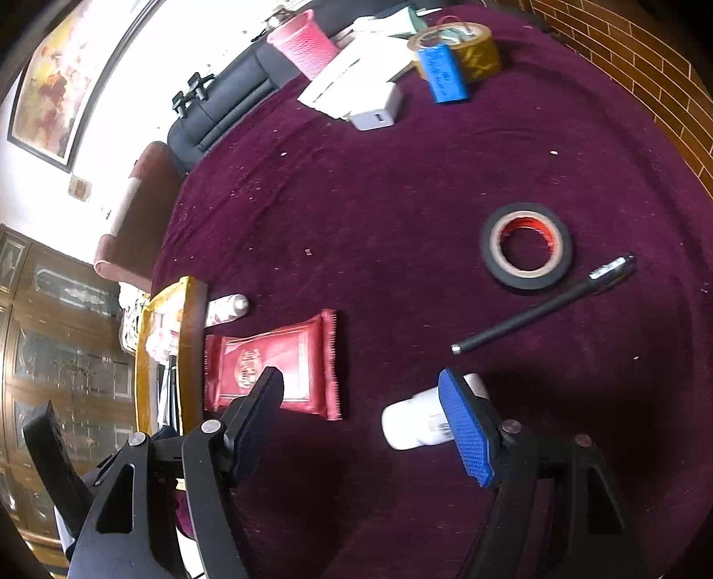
**Question:** the depth at pixel (356,192)? Roughly is fine.
**Answer:** 25 centimetres

**Question:** In this image, which is closer: pixel (297,87) or pixel (348,111)?
**Answer:** pixel (348,111)

**Question:** Say how far pixel (356,192) is from pixel (440,272). Roughly is fine.
**Answer:** 12 centimetres

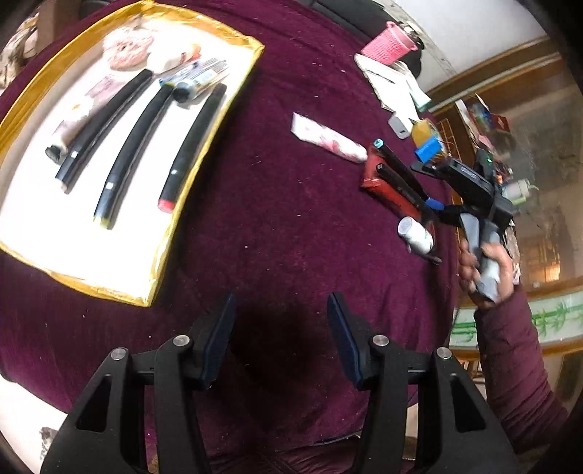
**Question:** the depth at pixel (447,178)? Roughly is fine.
**Answer:** 23 centimetres

**Question:** In this image, which is closer: pixel (266,241) or pixel (431,181)?
**Answer:** pixel (266,241)

**Question:** Say how far pixel (221,410) is from pixel (447,178). Roughly is fine.
**Answer:** 36 centimetres

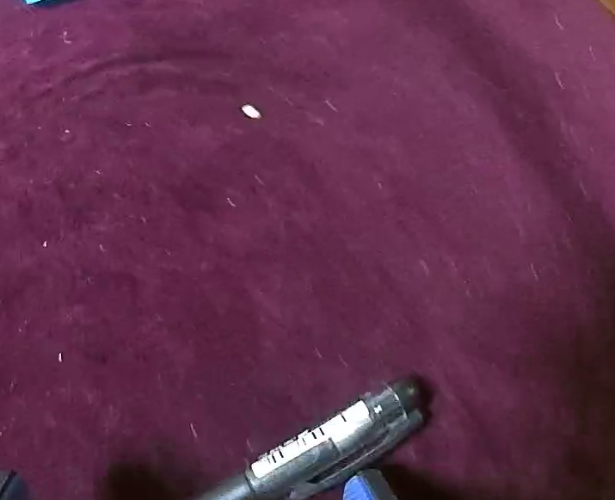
**Question:** the depth at pixel (193,272)? Roughly is fine.
**Answer:** 14 centimetres

**Question:** Say how far pixel (44,305) is from pixel (524,259). Roughly is fine.
**Answer:** 14 centimetres

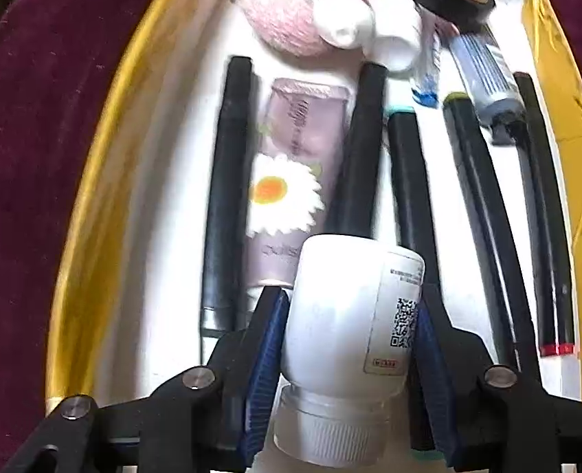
**Question:** the depth at pixel (391,273)? Roughly is fine.
**Answer:** 10 centimetres

**Question:** Say how far pixel (454,35) is from pixel (391,273). Roughly is fine.
**Answer:** 15 centimetres

